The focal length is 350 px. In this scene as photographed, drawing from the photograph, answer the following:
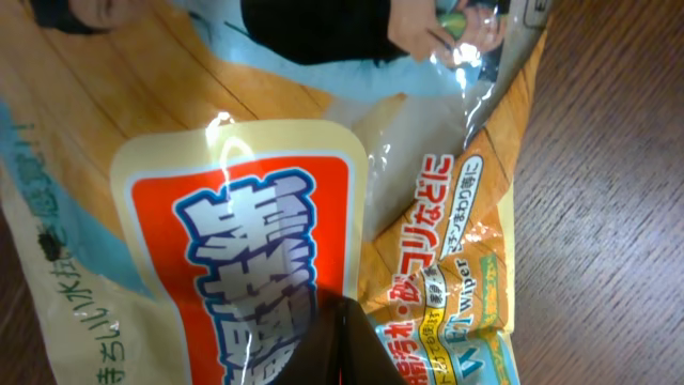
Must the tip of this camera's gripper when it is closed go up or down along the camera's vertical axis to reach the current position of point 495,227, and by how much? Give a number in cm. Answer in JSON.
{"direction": "up", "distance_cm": 2.5}

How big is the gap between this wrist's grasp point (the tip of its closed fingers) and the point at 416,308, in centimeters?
2.2

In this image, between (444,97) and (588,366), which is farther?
(588,366)

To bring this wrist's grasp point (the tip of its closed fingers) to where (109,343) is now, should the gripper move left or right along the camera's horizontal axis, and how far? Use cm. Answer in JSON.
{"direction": "left", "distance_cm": 5.9}

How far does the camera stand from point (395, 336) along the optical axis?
9.8 centimetres

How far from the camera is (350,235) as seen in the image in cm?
8.8

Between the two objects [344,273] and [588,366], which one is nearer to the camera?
[344,273]

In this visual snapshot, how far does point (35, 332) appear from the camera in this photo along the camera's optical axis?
0.107 meters

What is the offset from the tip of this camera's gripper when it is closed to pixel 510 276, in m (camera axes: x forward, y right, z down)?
(0.007, 0.051, -0.010)

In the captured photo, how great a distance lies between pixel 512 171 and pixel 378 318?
5.6 cm

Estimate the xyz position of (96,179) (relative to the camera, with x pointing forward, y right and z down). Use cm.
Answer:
(7.0, -4.9, -0.3)

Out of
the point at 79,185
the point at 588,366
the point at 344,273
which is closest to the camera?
the point at 79,185

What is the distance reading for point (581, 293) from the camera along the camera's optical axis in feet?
0.358

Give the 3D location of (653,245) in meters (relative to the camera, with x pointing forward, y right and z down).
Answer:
(0.107, 0.098, 0.017)

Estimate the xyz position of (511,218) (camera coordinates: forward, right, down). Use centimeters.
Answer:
(10.0, 5.0, 0.8)

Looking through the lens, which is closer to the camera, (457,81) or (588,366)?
(457,81)

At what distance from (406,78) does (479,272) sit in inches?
2.28

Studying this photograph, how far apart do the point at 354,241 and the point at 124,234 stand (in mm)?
53

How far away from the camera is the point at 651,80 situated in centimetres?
9.9

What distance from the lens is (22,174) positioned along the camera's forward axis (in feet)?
0.240

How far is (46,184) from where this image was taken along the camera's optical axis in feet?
0.240

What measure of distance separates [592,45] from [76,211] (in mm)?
138

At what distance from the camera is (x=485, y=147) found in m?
0.089

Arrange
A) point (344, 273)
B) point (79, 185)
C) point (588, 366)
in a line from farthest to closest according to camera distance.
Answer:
point (588, 366)
point (344, 273)
point (79, 185)

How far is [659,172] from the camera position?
103mm

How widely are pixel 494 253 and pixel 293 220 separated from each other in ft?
0.196

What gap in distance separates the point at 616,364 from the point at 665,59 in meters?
0.096
